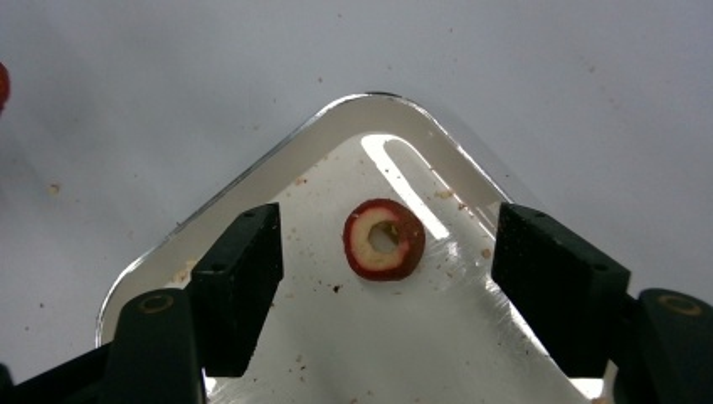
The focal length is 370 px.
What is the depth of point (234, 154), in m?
0.159
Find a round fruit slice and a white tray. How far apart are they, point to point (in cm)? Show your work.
Round fruit slice: at (384, 236), depth: about 12.6 cm
White tray: at (422, 339), depth: about 13.2 cm
Offset in the image plane: about 4.0 cm
Depth offset = 13.2 - 12.6 = 0.6 cm
Total distance = sqrt(offset in the image plane^2 + depth offset^2) = sqrt(4.0^2 + 0.6^2) = 4.0 cm
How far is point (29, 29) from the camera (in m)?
0.188
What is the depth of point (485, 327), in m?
0.130
